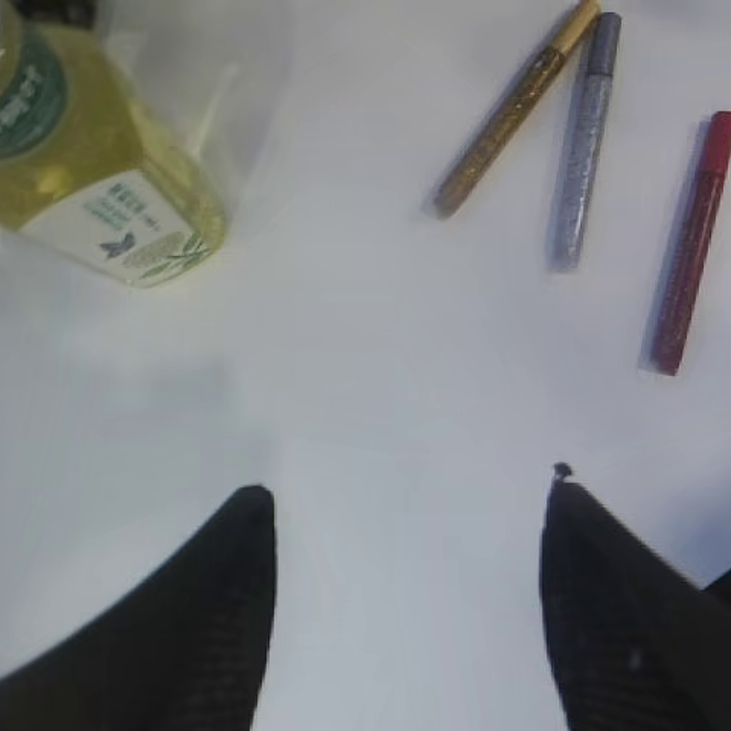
- Taking x as the pixel column, increasing rightward, which object would argmin over x return: the bottle at pixel (47, 140) or the silver glue tube at pixel (596, 95)?
= the bottle
- Seen through the back of a slide of this image, which side holds the silver glue tube at pixel (596, 95), left or right?
= left
- Rebuilding this photo as paper cutout layers, should the bottle at pixel (47, 140) be placed behind the silver glue tube at pixel (596, 95)?
= no
- Would the silver glue tube at pixel (596, 95) need a longer hook than the bottle at pixel (47, 140) to pull it in to the camera?
= yes
